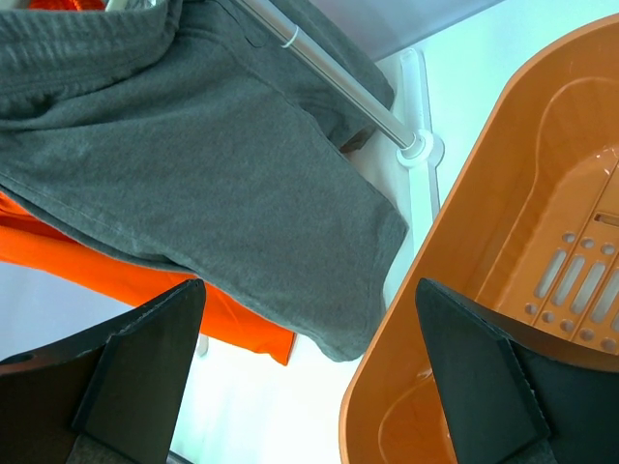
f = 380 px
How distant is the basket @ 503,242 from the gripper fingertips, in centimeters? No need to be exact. Close to 27 cm.
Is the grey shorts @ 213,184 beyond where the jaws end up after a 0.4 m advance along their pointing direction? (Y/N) N
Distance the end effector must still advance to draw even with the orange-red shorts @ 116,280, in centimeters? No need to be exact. 15 cm from the fingertips.
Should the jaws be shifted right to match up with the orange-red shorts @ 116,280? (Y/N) N
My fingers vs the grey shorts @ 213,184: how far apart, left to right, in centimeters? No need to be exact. 9 cm left to line up with the grey shorts @ 213,184.
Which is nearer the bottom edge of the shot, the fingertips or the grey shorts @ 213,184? The fingertips are closer to the bottom edge than the grey shorts @ 213,184.
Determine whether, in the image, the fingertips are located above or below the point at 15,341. In the image, the fingertips are above the point at 15,341.
